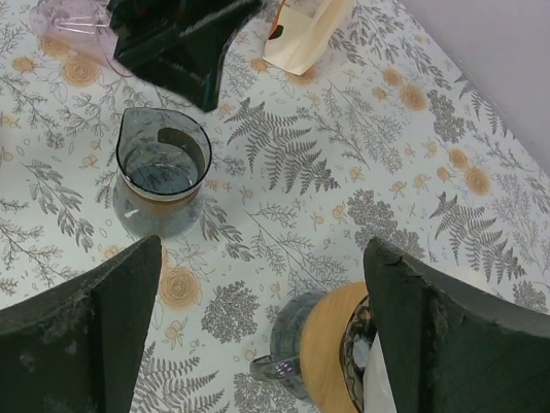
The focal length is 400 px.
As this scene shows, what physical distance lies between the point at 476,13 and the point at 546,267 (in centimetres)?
36.6

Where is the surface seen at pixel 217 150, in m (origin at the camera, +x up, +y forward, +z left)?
(0.064, 0.460, 0.066)

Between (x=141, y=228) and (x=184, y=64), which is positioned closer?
(x=184, y=64)

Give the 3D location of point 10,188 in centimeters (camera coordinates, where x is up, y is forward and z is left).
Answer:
(1.7, 38.2, 25.6)

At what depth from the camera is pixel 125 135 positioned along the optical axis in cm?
30.4

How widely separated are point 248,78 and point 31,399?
0.473 meters

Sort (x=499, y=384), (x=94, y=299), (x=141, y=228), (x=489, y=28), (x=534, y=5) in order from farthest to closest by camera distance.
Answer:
(x=489, y=28), (x=534, y=5), (x=141, y=228), (x=94, y=299), (x=499, y=384)

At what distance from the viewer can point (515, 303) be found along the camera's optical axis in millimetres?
527

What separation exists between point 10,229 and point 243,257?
0.226 meters

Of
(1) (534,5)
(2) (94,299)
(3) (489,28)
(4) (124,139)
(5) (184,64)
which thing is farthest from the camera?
(3) (489,28)

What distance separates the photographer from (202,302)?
0.408 meters

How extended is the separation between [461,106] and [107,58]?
0.491m

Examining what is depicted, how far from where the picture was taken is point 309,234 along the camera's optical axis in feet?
1.526

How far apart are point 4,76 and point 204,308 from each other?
0.319 m

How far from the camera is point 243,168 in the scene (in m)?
0.463

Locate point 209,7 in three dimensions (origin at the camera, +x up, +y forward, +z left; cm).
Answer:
(10.7, 21.4, 3.5)

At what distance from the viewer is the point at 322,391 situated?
0.313 m

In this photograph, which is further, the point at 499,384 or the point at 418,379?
the point at 418,379

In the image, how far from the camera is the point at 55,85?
1.390 feet

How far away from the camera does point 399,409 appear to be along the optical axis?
0.116 m

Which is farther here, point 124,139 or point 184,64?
point 124,139

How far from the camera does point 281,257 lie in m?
0.447

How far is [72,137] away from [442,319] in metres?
0.422
